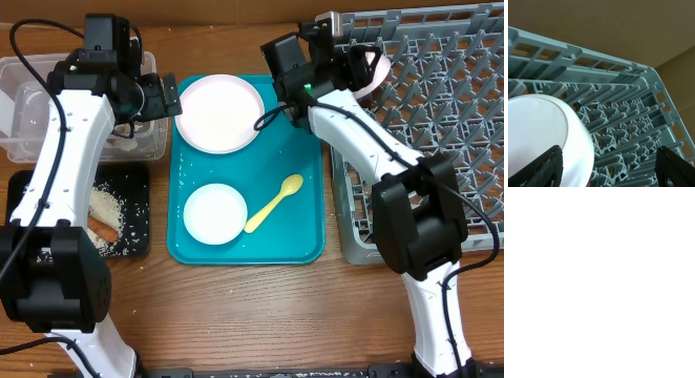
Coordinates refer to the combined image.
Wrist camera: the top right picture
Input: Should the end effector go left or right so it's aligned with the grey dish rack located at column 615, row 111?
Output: right
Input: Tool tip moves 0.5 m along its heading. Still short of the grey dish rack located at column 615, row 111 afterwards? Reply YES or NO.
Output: NO
